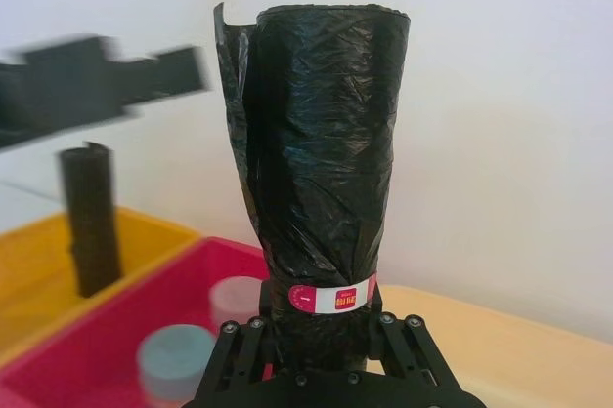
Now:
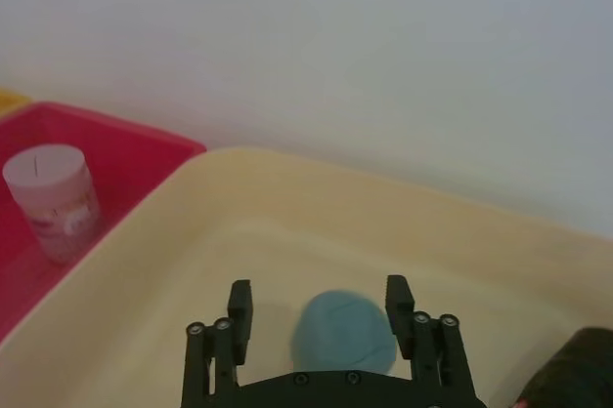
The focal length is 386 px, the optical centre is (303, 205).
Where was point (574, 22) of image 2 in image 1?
out of view
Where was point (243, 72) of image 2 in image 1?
[397, 206]
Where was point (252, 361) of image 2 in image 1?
out of view
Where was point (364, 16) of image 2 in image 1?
[515, 167]
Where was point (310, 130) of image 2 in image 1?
[451, 255]
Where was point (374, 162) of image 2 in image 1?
[513, 287]
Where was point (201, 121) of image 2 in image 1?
hidden
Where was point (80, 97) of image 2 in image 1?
[239, 218]
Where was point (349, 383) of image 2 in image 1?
on the gripper
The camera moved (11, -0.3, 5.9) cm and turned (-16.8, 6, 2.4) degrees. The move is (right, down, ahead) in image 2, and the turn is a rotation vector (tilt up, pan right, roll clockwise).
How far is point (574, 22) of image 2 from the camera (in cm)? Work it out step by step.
Same point in image 1: out of view, so can't triangulate
Depth by eye: about 25.0 cm
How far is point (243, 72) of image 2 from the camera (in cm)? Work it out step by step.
Same point in image 1: (397, 206)
Lens distortion: small
Corrected for the turn = (397, 206) rotated by (16.8, -6, -2.4) degrees = (356, 87)
Disparity in x = 356 - 243 = 113 px
Pixels from centre = 356 - 303 = 53 px
Depth = (focal length * move right - pixels from centre * move ahead) / disparity = (386 * 11 - 53 * 5.9) / 113 = (4246 - 312.7) / 113 = 3933.3 / 113 = 34.8 cm
